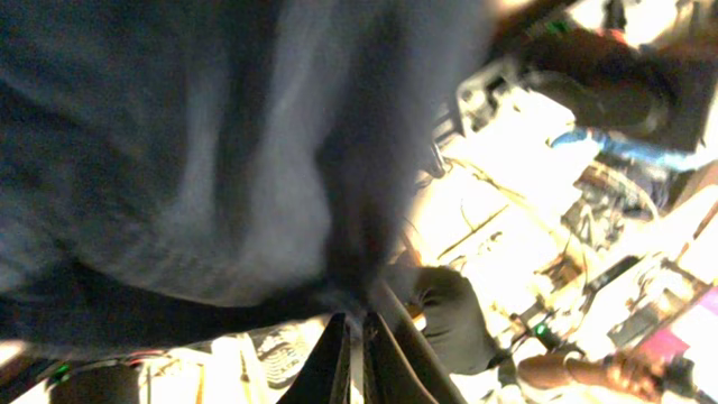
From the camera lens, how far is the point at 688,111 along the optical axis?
8.88 inches

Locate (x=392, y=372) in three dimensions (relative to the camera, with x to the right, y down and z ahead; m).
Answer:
(0.006, 0.030, 0.064)

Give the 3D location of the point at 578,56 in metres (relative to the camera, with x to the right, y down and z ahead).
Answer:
(0.174, -0.116, 0.286)

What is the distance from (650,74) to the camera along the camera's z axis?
0.787ft

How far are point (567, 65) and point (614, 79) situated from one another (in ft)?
0.136

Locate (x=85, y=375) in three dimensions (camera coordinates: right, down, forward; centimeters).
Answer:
(-22.4, 14.1, 29.4)

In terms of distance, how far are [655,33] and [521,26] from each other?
0.548 feet

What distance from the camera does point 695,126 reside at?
22.4 centimetres

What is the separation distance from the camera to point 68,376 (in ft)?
0.951

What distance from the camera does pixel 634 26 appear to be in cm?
34.4

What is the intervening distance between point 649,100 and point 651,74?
18mm

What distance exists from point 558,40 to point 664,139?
116 millimetres

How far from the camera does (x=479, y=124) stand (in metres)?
0.335

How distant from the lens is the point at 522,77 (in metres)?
0.314

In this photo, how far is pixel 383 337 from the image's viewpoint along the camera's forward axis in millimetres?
77

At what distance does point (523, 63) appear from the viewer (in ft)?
1.001
